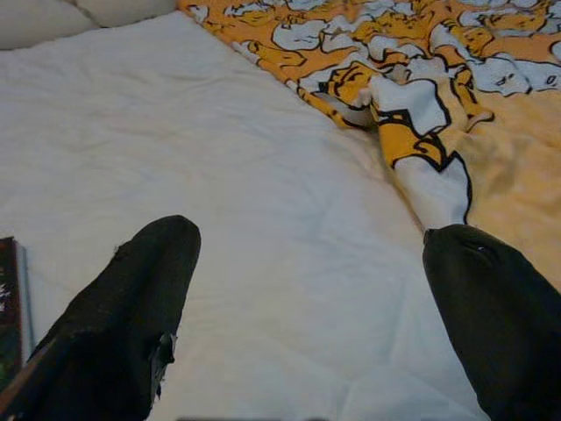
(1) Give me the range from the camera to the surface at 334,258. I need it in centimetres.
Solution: 34 cm
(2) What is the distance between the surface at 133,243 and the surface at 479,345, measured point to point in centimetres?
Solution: 8 cm
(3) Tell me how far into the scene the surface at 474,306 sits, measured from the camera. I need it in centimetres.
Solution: 8 cm
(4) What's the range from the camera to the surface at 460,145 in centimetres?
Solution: 36 cm
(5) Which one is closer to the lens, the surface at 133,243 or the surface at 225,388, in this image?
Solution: The surface at 133,243
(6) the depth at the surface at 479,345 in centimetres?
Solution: 7 cm
